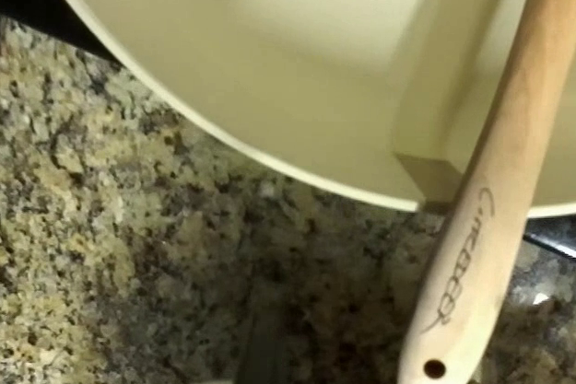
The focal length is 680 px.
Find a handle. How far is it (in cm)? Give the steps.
Location: (470, 270)
Opposite edges: (468, 169), (533, 191)
Span in pixels = √((533 - 468)² + (191 - 169)²) = 69 px
True span ≈ 1.7 cm
Depth = focal length × true span / span in pixels = 680 × 1.7 / 69 = 16.8 cm
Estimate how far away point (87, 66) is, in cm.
31.6
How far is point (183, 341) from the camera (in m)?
0.363
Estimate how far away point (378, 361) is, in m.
0.350
